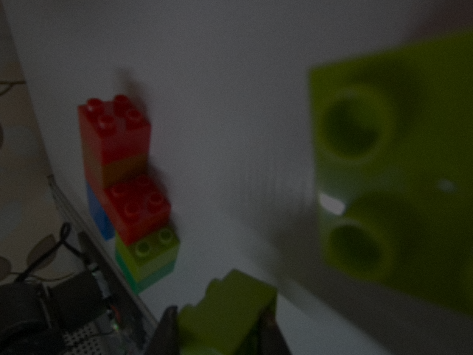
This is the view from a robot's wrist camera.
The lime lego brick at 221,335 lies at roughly 8.4 centimetres from the camera.
